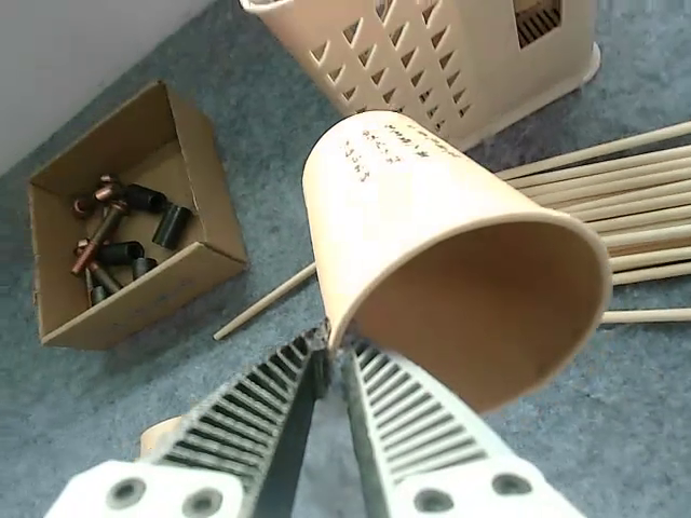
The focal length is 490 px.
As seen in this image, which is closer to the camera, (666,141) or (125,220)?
(666,141)

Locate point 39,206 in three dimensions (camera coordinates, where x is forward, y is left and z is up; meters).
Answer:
(0.414, 0.258, 0.044)

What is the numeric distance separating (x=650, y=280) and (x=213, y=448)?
23.7 centimetres

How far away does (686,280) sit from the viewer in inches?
9.36

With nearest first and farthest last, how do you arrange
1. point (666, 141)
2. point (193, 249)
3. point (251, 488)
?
1. point (251, 488)
2. point (666, 141)
3. point (193, 249)

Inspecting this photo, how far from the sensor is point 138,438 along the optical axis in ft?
1.17

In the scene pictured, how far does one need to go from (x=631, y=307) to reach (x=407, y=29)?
171 millimetres

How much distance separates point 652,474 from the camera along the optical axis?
223mm

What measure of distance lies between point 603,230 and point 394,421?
0.20 meters

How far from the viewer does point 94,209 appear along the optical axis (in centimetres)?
44.6

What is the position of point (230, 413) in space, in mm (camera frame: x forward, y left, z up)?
(97, 23, -31)

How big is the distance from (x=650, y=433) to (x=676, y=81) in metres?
0.18

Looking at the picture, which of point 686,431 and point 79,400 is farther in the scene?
point 79,400

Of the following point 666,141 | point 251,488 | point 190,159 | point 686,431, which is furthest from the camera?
point 190,159

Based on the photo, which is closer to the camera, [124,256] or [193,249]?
[193,249]

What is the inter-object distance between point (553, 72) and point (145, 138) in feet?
1.05

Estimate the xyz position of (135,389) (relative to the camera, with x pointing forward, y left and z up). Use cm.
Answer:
(37.0, 15.8, -9.9)

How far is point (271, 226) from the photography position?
35.6cm

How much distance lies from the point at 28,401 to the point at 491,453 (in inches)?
17.91

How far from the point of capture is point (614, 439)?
0.23 metres

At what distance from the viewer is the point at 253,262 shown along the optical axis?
355 millimetres

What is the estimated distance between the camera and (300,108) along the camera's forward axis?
375mm

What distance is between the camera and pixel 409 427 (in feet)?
0.30
